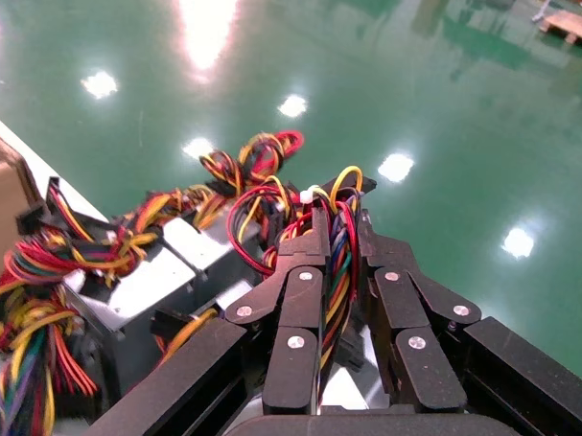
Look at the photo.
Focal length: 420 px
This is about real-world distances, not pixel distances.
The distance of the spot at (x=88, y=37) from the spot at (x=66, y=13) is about 1.2 ft.
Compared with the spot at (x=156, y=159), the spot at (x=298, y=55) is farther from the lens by 3.2 ft.
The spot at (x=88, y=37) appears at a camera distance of 8.8 ft.
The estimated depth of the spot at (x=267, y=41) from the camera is 10.1 ft.
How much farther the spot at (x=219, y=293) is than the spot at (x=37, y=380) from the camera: 0.5 ft.
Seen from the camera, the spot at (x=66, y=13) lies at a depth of 9.3 ft.
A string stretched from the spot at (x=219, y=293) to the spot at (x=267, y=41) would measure 9.9 ft.
